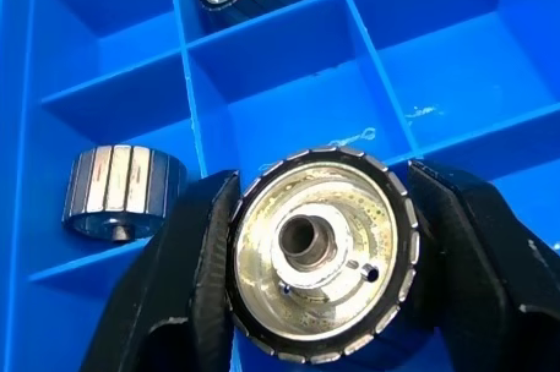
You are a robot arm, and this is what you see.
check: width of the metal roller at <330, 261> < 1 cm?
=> No.
